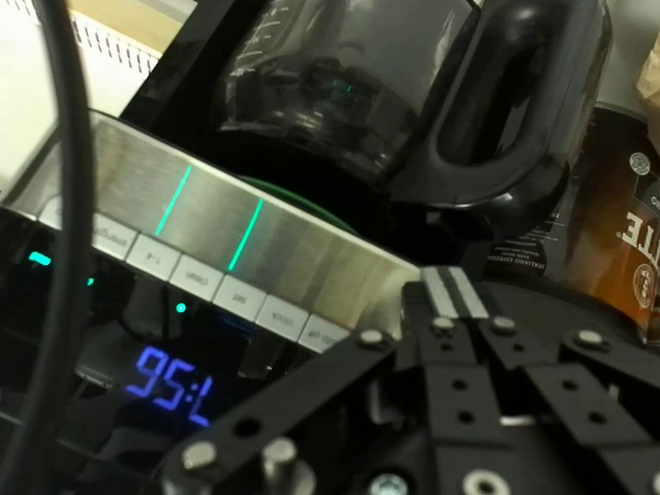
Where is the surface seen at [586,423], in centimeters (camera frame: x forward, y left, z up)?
(8.6, -4.5, -3.1)

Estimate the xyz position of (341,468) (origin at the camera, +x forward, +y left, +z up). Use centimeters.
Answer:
(11.0, -0.3, -4.8)

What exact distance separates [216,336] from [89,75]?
587 millimetres

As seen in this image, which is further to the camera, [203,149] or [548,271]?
[548,271]

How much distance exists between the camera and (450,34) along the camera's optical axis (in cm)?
24.3

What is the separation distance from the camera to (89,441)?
158 millimetres

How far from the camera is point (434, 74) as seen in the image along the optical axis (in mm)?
238

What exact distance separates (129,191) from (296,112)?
92 millimetres

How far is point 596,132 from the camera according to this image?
14.24 inches

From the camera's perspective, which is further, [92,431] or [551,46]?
[551,46]

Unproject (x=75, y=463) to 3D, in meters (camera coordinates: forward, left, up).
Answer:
(0.156, 0.077, -0.065)

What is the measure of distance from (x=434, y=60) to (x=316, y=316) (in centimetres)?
14.2

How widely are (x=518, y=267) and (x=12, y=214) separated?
29.0 cm

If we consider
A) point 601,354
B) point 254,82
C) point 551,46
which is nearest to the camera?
point 601,354

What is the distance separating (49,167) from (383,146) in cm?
13.3

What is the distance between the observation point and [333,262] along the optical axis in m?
0.18

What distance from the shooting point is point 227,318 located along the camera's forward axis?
171 mm

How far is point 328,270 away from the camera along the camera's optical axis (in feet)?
0.58

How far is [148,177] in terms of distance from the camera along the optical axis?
0.18m

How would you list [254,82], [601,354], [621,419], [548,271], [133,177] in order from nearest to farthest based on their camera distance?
1. [621,419]
2. [601,354]
3. [133,177]
4. [254,82]
5. [548,271]

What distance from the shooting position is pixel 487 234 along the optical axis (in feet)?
0.65

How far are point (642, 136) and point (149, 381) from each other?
36.5 cm

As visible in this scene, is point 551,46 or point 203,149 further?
point 203,149
